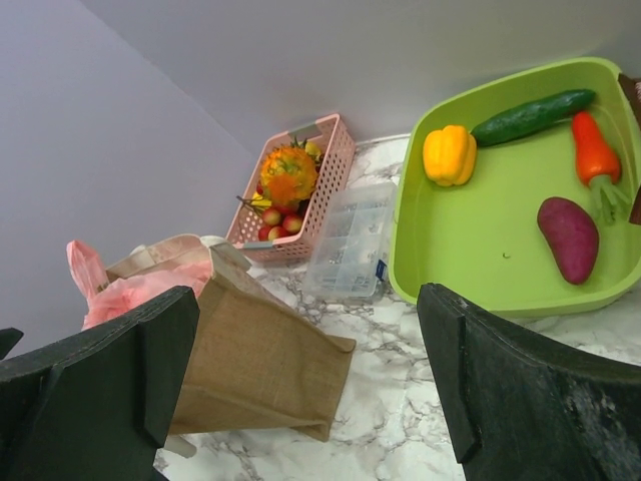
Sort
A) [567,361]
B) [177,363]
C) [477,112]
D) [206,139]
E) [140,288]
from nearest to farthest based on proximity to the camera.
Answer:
1. [567,361]
2. [177,363]
3. [140,288]
4. [477,112]
5. [206,139]

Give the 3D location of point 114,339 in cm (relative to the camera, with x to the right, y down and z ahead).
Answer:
(-4.9, 2.3, 9.2)

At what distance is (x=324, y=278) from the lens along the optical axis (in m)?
0.649

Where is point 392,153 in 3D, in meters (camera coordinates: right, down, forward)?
(0.132, -0.171, 0.757)

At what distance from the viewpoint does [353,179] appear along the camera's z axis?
785 millimetres

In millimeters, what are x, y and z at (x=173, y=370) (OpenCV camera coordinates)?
(-48, 41, 125)

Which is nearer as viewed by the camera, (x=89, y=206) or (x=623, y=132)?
(x=623, y=132)

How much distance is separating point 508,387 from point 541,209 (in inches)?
18.28

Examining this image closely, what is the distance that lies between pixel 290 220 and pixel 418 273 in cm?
26.7

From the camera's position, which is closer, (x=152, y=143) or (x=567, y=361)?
(x=567, y=361)

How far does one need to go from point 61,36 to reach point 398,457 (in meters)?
0.890

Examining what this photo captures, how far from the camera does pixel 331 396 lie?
1.793 ft

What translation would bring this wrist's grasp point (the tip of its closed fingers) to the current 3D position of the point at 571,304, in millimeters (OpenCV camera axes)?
(244, 39, 224)

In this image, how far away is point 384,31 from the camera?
58.6 centimetres

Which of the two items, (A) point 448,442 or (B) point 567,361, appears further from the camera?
(A) point 448,442

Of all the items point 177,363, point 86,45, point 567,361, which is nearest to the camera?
point 567,361

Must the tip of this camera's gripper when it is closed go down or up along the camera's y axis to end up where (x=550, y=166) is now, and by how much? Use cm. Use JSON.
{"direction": "up", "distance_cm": 12.4}

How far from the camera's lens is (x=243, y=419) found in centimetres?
48.2

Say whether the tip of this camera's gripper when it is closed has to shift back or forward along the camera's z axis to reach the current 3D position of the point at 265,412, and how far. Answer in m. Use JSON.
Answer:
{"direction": "forward", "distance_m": 0.314}

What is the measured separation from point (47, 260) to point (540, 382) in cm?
83.3

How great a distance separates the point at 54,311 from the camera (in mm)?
713

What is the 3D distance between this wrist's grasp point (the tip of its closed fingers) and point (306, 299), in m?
0.545

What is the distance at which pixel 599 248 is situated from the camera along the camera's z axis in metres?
0.447

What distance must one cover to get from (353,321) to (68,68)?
2.277 ft

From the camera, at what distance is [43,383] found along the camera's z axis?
6.8 centimetres

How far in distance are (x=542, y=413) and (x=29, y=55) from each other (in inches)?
35.35

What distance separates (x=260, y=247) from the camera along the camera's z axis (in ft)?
2.345
